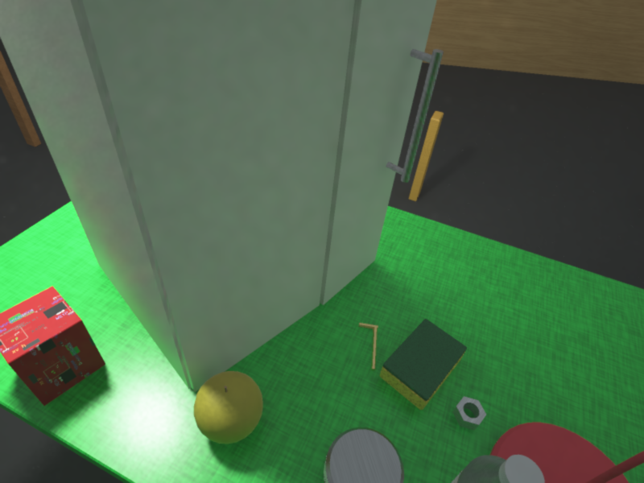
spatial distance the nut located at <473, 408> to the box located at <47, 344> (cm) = 51
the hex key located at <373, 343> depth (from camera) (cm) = 58
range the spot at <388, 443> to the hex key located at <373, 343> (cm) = 15
